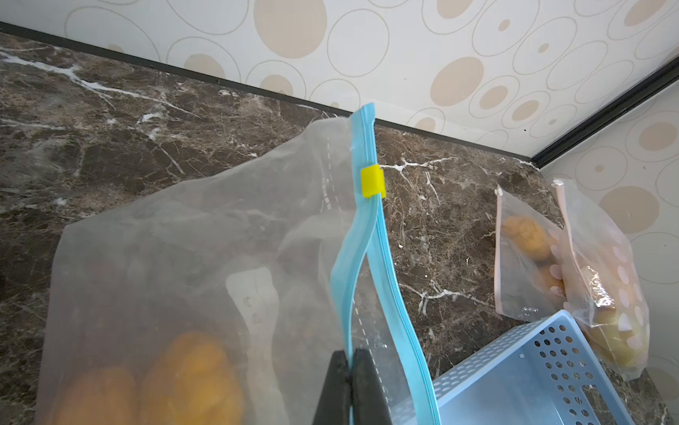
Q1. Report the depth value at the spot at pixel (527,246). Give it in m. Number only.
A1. 0.472

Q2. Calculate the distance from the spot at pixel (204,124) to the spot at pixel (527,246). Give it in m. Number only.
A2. 0.559

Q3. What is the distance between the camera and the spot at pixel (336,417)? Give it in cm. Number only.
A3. 6.7

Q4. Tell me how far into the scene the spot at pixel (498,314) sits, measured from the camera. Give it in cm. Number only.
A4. 42.6

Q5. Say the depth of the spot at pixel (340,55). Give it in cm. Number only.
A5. 45.1

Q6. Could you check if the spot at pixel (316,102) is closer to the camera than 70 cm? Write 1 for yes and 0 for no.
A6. 1

